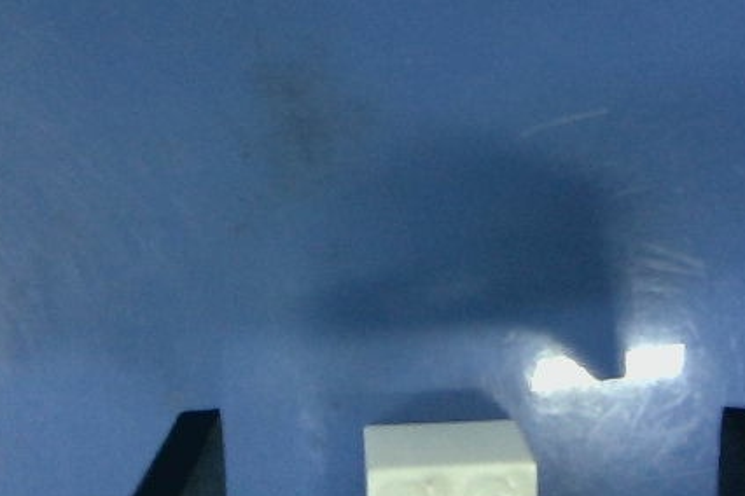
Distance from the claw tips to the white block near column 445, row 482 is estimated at 13 mm.
